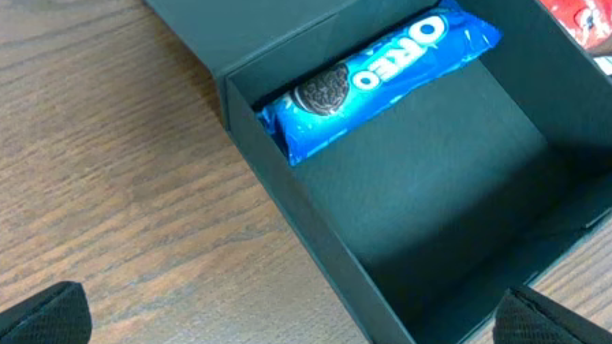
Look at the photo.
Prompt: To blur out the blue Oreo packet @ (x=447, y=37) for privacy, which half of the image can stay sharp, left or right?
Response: left

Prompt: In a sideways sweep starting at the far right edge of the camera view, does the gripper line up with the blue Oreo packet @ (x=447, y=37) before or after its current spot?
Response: before

